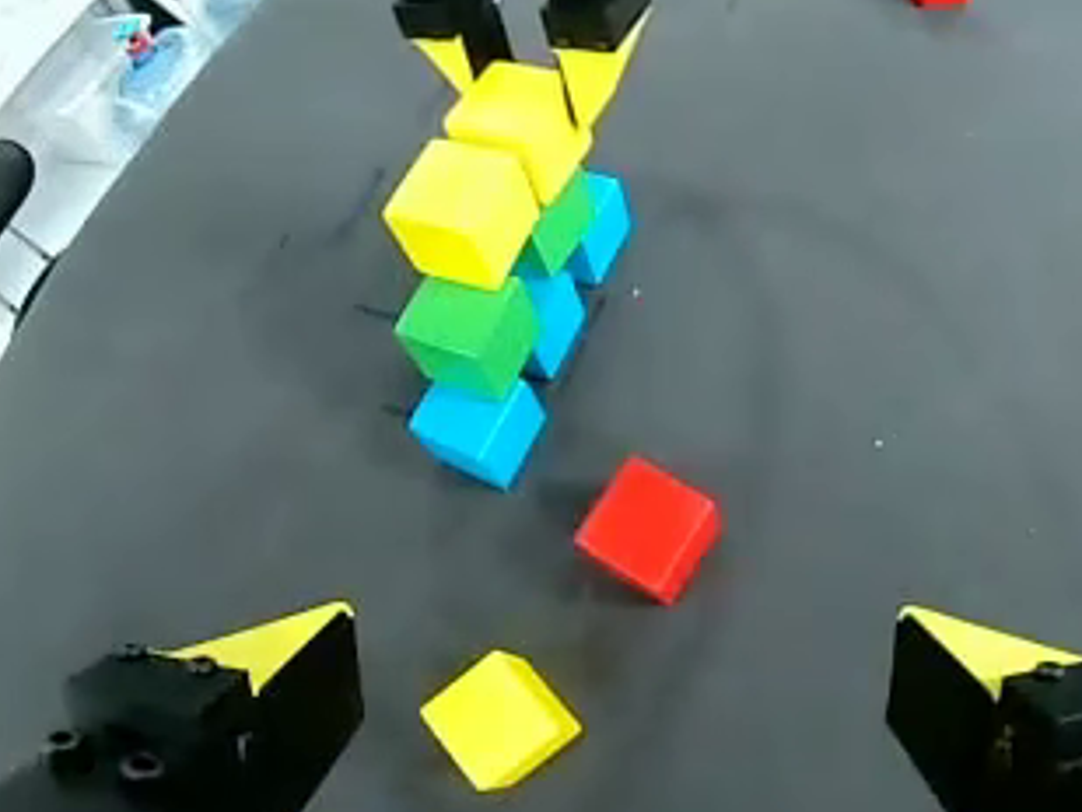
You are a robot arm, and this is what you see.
<question>A tool is carried from the red cube located at 646,526 straight over to the green cube located at 467,334. Does it head right or left in the picture?</question>
<answer>left</answer>
<question>If a text caption were centered exactly between the red cube located at 646,526 and the green cube located at 467,334, on which side of the caption would the green cube located at 467,334 be: left or right?</question>
<answer>left</answer>
<question>Which of the green cube located at 467,334 or the red cube located at 646,526 would a wiper moving upward from the image's bottom border reach sooner?</question>
<answer>the red cube</answer>
